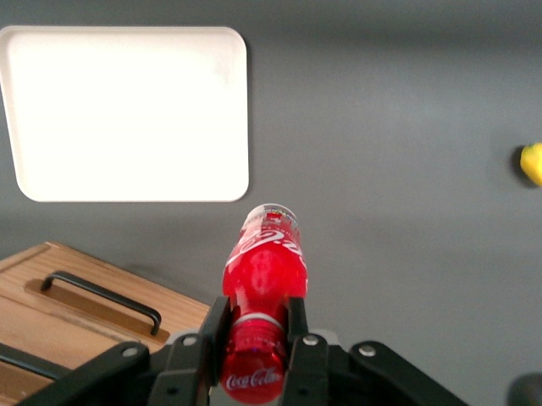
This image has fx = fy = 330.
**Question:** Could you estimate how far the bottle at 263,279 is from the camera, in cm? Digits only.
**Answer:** 15.4

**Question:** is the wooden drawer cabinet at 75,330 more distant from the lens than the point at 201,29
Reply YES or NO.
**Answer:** NO

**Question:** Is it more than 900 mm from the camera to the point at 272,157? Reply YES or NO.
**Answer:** NO

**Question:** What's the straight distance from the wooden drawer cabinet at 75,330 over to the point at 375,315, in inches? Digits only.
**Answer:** 19.1

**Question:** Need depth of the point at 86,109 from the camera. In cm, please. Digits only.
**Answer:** 51.4

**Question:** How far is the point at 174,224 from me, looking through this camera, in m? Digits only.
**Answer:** 0.560

